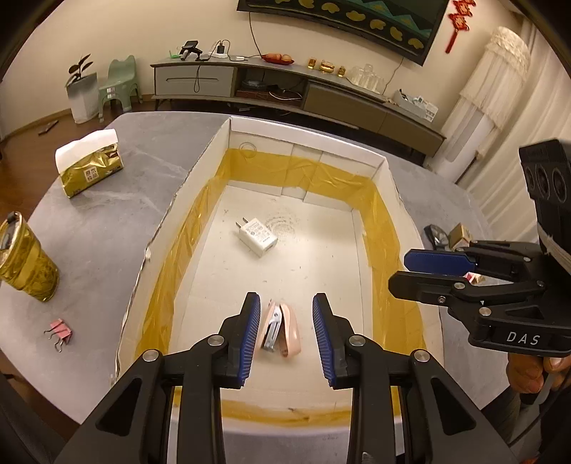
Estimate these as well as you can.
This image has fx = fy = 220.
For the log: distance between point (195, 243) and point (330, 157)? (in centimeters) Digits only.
21
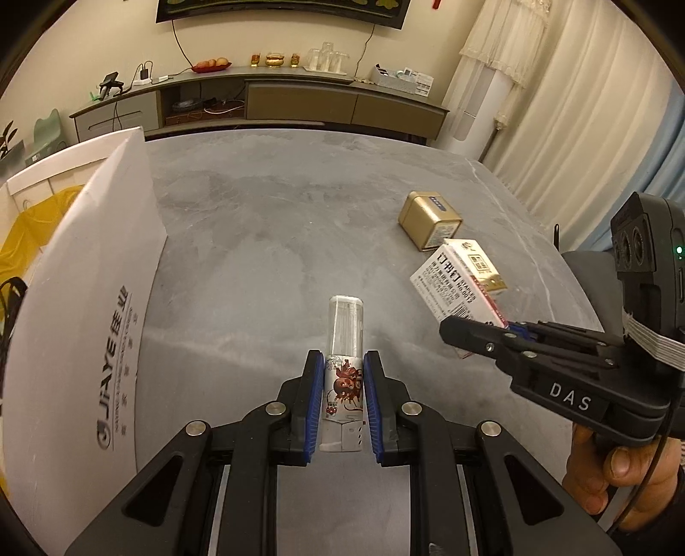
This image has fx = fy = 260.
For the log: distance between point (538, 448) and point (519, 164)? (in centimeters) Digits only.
179
